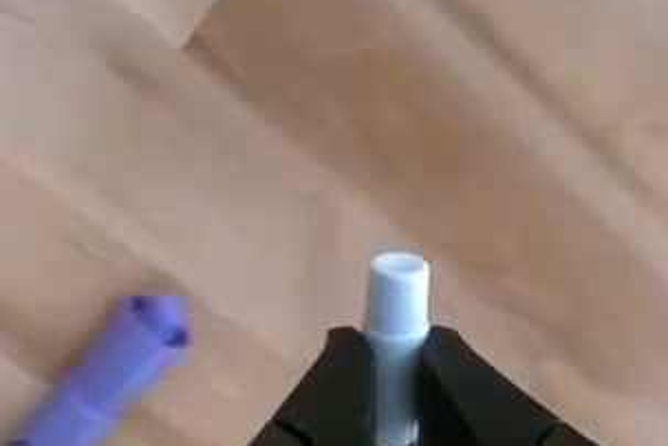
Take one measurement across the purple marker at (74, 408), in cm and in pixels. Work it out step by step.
True size ≈ 1.6 cm
Edge pixels: (56, 393), (105, 434)
Apparent size = √((105 − 56)² + (434 − 393)²) = 64 px
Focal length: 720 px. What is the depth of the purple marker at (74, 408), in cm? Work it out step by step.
Distance from the camera = focal length × true size / apparent size = 720 × 1.6 / 64 = 18.0 cm
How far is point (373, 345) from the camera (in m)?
0.099
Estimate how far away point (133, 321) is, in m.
0.170
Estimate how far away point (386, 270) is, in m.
0.101
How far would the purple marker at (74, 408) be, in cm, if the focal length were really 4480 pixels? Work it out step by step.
Distance from the camera = focal length × true size / apparent size = 4480 × 1.6 / 64 = 112.0 cm
